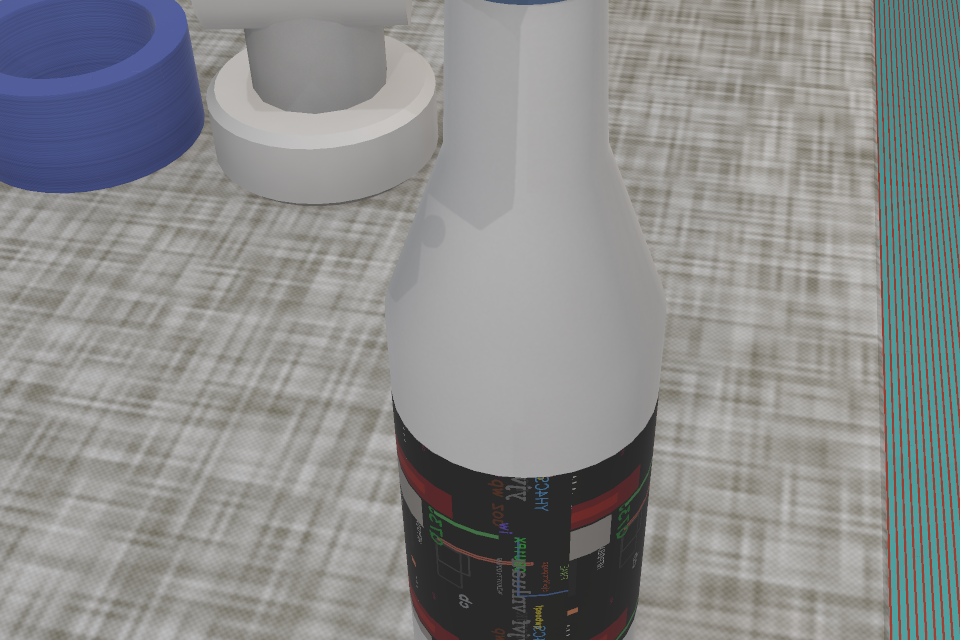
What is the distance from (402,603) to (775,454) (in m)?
0.135

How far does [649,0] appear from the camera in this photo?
0.670 metres

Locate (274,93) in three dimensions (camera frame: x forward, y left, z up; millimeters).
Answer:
(525, 85, 94)

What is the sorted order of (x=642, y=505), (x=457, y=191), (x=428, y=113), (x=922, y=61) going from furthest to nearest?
(x=922, y=61), (x=428, y=113), (x=642, y=505), (x=457, y=191)

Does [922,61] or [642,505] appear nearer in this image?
[642,505]

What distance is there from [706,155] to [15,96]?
0.958ft

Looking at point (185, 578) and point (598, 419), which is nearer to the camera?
point (598, 419)

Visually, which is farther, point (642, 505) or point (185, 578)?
point (185, 578)

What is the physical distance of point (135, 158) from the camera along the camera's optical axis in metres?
0.547

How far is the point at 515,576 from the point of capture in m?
0.285

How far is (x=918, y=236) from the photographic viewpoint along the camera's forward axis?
1844mm

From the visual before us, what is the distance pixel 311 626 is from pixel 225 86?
0.261 meters

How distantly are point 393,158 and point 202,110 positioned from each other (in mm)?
112

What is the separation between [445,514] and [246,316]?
0.729 ft

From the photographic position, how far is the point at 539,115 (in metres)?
0.223

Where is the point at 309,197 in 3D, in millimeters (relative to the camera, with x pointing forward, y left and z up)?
(528, 71, 51)

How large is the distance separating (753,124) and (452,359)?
14.36 inches

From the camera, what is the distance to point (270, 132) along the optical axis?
515 mm

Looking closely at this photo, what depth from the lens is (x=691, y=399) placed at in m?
0.443

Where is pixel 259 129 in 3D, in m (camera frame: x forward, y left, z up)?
(0.517, 0.090, 0.078)

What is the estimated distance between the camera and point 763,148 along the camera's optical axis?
0.562m

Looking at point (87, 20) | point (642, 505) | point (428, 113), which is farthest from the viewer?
point (87, 20)

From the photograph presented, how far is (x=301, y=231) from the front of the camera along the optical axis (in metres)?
0.522
